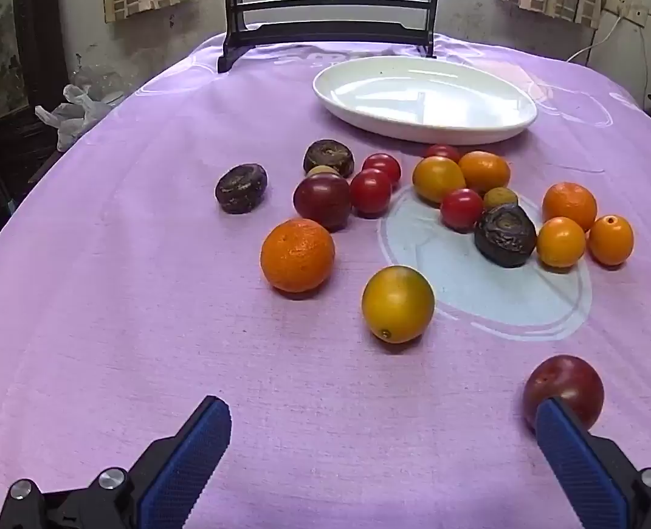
Compute the norm of the vector from the purple tablecloth at column 83, row 322 to point column 568, row 350. Write numbers in words. Thirty-one centimetres
Tell me how far it is between point column 487, row 148 and point column 627, row 471. Write numbers in words. Thirty-five centimetres
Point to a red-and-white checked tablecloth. Not in the image
From this vantage point, how far off is point column 445, row 185? Write numbers in words. Twenty-six centimetres
Where in the image can you see a yellow fruit? column 398, row 303
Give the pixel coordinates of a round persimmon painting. Round persimmon painting not visible
At what distance from the camera does the orange at column 298, row 255 appear? Write numbers in words. Twenty-one centimetres
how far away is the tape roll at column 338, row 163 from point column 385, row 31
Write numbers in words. Not in this picture
